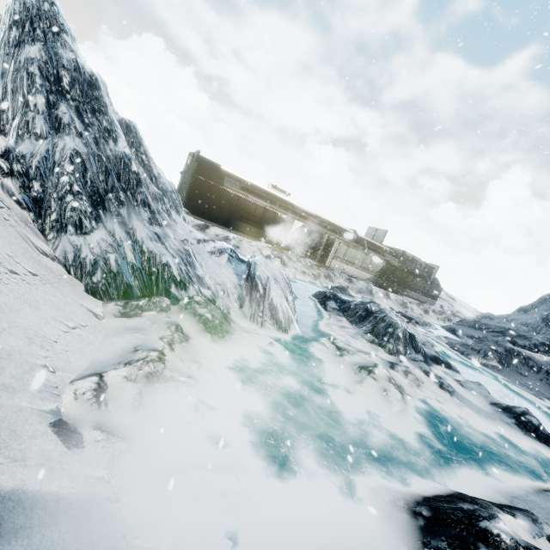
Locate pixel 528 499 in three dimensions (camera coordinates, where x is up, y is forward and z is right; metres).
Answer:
(-3.33, 4.07, 3.76)

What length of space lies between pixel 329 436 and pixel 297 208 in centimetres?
2393

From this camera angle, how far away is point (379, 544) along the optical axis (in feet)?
8.79

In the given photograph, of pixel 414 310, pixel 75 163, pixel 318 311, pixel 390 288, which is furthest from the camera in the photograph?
pixel 390 288

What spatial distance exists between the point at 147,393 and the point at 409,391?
5.83 m

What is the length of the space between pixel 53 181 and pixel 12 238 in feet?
5.18

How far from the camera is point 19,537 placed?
5.46 ft

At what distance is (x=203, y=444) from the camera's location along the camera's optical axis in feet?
9.96

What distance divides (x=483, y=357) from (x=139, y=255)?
17.2m

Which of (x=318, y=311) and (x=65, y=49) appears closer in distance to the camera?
(x=65, y=49)

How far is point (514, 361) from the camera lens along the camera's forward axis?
1464 cm

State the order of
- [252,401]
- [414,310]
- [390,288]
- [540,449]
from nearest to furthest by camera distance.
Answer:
[252,401]
[540,449]
[414,310]
[390,288]

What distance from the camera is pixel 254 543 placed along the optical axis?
2305 millimetres

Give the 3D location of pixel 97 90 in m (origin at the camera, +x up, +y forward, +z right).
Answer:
(4.22, 6.29, -4.06)

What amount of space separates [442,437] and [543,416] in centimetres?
810

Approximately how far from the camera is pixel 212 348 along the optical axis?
489 cm

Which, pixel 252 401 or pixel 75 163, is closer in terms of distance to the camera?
pixel 252 401

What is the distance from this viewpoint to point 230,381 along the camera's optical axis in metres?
4.34

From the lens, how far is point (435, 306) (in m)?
35.7

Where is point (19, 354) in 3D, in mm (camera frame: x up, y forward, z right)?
(-806, 2789, -2593)

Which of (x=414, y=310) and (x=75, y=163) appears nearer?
(x=75, y=163)

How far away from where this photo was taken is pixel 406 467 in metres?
4.18

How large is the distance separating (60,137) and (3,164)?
126cm
